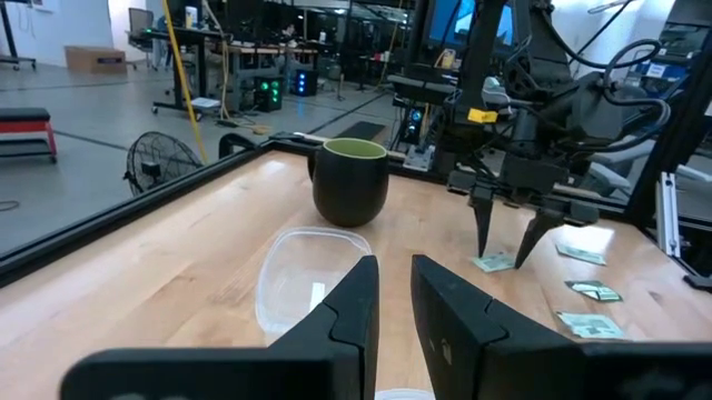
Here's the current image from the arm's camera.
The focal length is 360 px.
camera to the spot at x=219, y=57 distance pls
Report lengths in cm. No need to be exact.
I'd estimate 383 centimeters.
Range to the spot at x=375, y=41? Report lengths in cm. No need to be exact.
That's 476 centimeters.
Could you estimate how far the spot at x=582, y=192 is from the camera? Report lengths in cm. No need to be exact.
76 centimeters or so.
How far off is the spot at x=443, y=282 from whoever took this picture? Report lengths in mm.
It's roughly 84 millimeters from the lens.
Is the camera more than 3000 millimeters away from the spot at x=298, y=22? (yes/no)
yes
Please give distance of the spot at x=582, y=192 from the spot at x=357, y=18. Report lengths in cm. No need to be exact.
Best guess: 460 centimeters.
